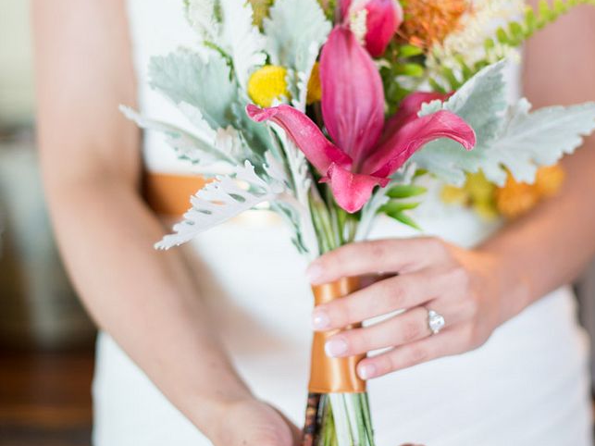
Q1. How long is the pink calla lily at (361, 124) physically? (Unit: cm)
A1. Around 13.6 cm long.

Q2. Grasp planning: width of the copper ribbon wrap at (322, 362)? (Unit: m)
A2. It's about 0.034 m across.

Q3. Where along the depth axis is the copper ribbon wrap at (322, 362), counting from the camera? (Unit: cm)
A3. It's 101.7 cm away.

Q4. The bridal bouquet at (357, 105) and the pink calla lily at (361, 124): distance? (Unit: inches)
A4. About 0.6 in.

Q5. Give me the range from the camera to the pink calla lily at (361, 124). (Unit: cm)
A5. The pink calla lily at (361, 124) sits about 95.5 cm away.

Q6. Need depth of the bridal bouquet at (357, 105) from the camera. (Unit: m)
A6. 0.946 m.

